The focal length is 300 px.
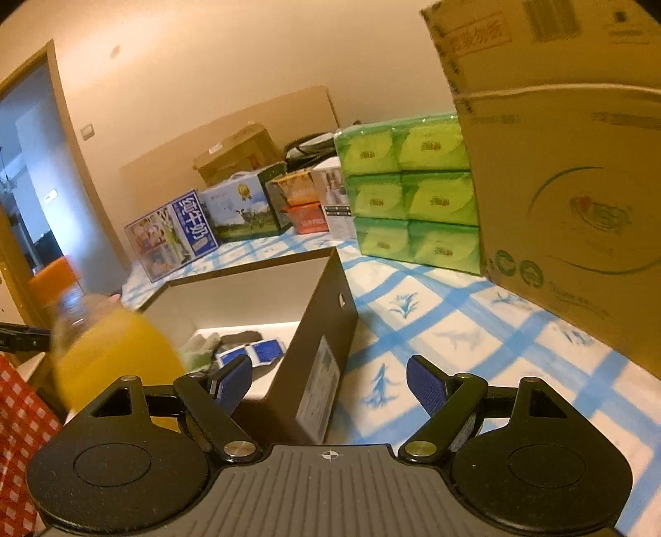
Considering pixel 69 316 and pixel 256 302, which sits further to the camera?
pixel 256 302

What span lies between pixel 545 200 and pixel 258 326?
1.509 feet

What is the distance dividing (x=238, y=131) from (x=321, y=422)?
5.588ft

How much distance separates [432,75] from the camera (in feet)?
2.98

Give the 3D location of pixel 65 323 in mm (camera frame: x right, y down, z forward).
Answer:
(-150, 21, 127)

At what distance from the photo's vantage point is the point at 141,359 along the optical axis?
14.3cm

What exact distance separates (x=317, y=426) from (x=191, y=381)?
22.0 centimetres

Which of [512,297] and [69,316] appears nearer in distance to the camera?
[69,316]

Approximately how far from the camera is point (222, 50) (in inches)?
53.32

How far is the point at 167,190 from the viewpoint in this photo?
1.51m

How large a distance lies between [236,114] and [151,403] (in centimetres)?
182.6

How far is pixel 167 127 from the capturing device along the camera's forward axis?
142.7 cm

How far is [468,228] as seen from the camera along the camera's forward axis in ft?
1.38

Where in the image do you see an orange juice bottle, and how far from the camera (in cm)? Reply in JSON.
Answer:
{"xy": [107, 347], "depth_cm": 13.1}

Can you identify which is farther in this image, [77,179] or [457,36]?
[77,179]

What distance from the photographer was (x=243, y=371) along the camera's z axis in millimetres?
119

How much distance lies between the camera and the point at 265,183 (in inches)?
33.44

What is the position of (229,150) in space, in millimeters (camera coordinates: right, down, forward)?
(-513, -686, 1410)
